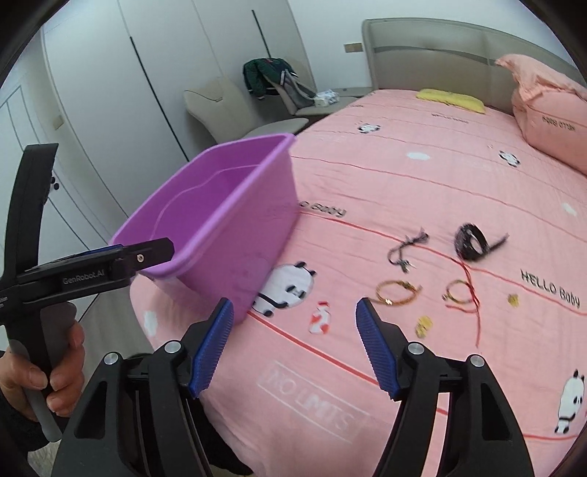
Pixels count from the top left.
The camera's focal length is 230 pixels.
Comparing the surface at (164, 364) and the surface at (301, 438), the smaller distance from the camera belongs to the surface at (164, 364).
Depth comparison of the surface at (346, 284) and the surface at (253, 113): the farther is the surface at (253, 113).
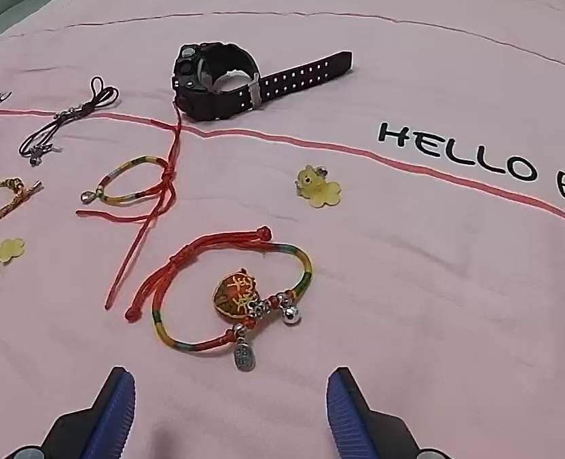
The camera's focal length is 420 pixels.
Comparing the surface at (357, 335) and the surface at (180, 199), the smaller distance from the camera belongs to the surface at (357, 335).
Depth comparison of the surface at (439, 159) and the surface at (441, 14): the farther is the surface at (441, 14).
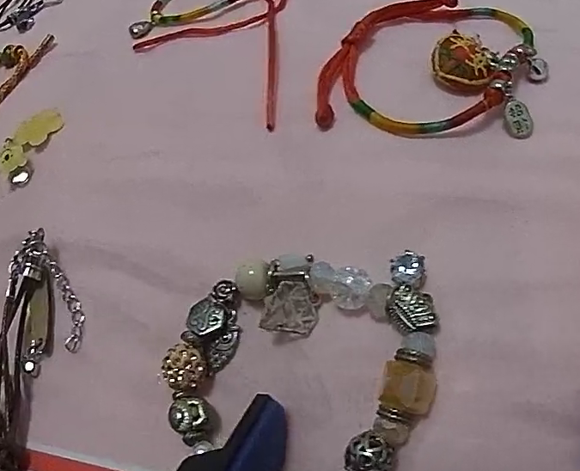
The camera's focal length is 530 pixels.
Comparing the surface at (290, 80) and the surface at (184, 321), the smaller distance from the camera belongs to the surface at (184, 321).
